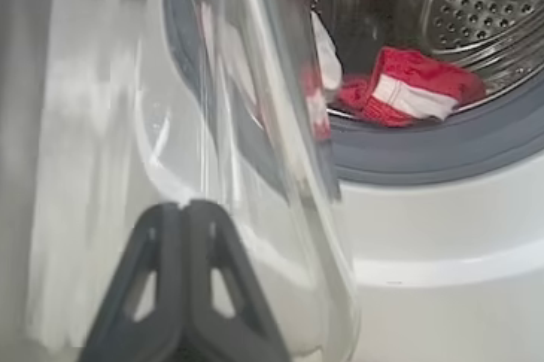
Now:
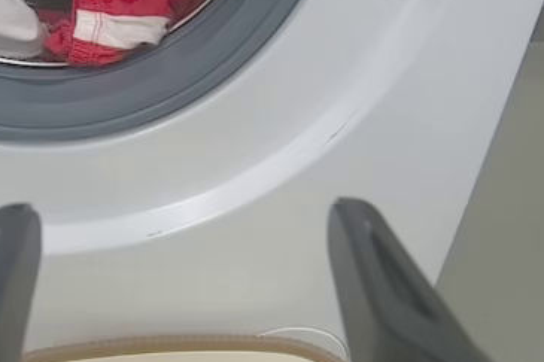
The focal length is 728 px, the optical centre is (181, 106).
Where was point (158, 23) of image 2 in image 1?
[448, 102]
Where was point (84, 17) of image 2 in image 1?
[385, 81]
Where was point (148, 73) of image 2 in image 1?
[427, 143]
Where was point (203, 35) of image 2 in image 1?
[492, 122]
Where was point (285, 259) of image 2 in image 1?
[509, 345]
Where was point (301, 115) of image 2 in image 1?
out of view
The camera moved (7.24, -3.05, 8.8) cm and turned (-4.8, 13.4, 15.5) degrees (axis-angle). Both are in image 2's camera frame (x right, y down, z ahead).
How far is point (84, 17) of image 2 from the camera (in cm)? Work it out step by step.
In image 1: (385, 81)
Lens distortion: small
Without the rotation = (385, 81) rotated by (4.8, -13.4, -15.5) degrees = (191, -8)
Disparity in x = 191 - 84 = 107 px
Pixels from centre = 191 - 181 = 10 px
Depth = (focal length * move right - pixels from centre * move ahead) / disparity = (728 * 7.24 - 10 * 8.8) / 107 = (5270.72 - 88) / 107 = 5182.72 / 107 = 48.4 cm
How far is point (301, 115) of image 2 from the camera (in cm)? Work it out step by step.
In image 1: out of view, so can't triangulate
Estimated depth ≈ 45.6 cm
